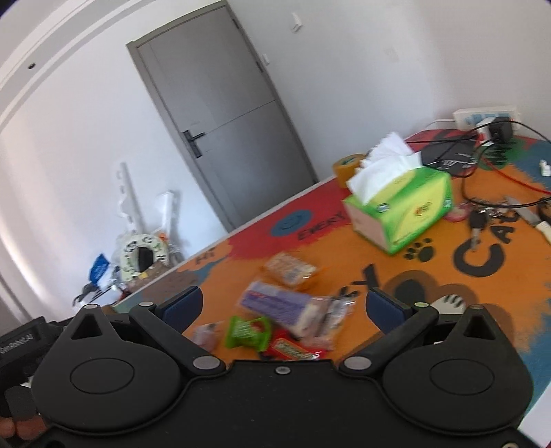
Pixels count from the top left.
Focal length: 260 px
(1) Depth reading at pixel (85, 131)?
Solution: 147.3 centimetres.
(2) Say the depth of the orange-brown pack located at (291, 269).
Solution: 34.1 centimetres.
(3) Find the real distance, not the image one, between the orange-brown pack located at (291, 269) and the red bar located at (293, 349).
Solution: 12.3 centimetres.
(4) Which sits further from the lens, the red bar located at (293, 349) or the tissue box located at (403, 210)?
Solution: The tissue box.
